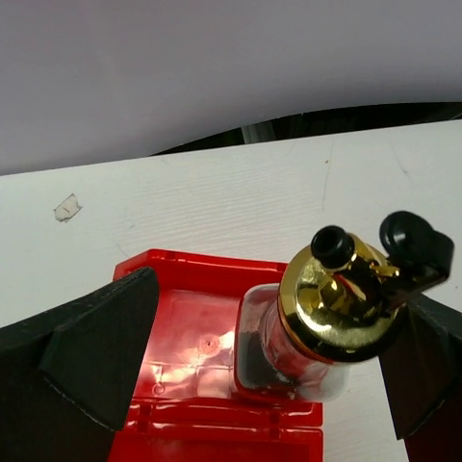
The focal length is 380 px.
1. To center the gripper on the red tray @ (189, 414), go left or right?
I'm going with left.
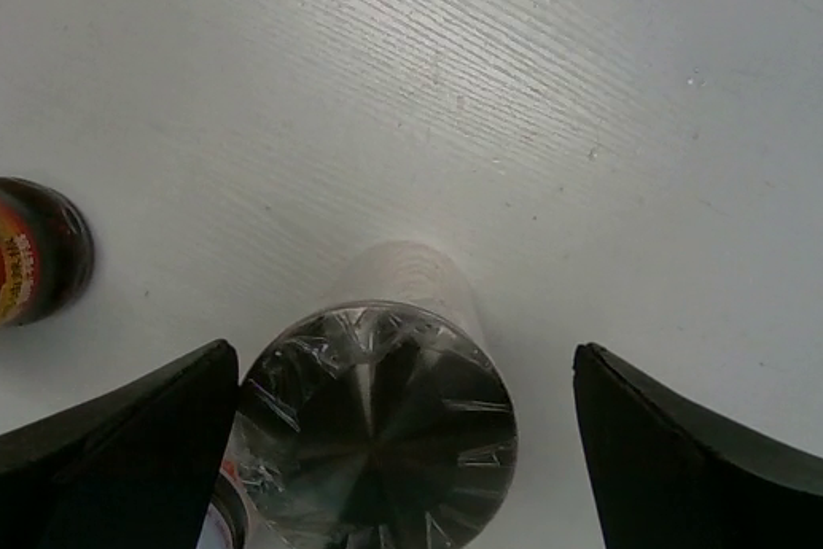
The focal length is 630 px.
2. To center the gripper on the red-lidded dark jar @ (8, 252), go left or right?
I'm going with left.
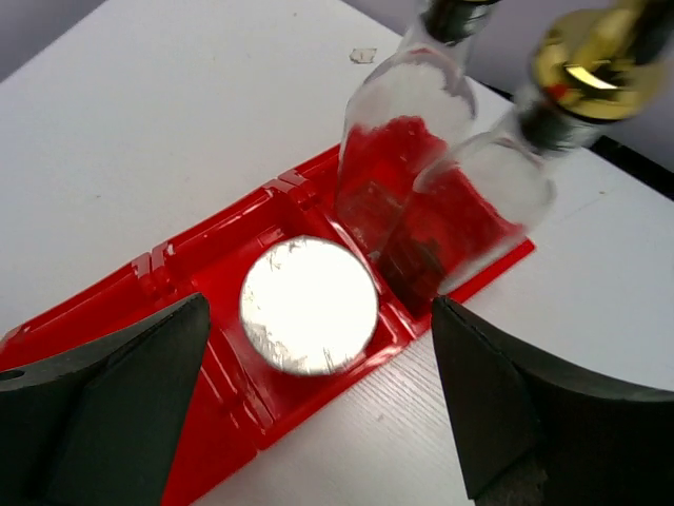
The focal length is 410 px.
3. To center the gripper on the red divided tray @ (246, 405), go left or right?
I'm going with left.
